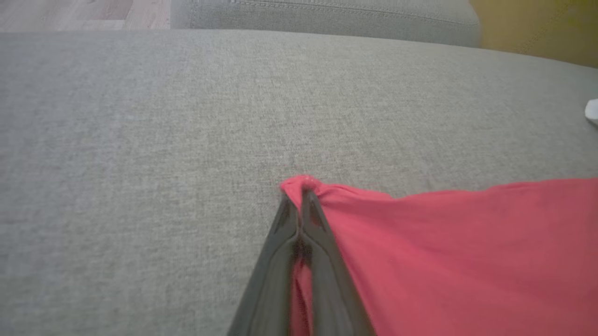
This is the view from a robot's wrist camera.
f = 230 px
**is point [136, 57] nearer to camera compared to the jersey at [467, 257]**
No

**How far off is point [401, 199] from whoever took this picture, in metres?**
0.105 m

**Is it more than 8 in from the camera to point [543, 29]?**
Yes

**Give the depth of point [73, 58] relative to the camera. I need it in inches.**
5.4 in

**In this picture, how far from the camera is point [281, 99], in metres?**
0.135 m

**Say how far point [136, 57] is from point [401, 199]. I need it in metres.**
0.179 m

